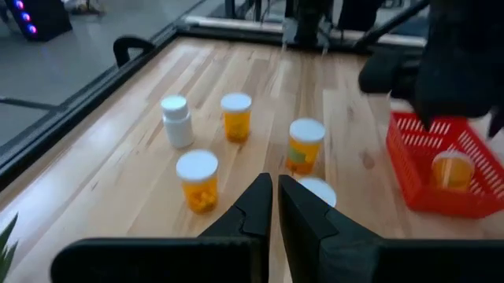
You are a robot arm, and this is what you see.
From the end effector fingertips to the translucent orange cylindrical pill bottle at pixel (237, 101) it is 28 cm.
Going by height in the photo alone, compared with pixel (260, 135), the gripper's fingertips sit lower.
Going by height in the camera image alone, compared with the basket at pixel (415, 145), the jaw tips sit lower.
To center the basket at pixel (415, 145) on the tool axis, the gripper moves 24 cm to the right and 8 cm down.
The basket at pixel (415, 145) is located 37 cm from the end effector's fingertips.
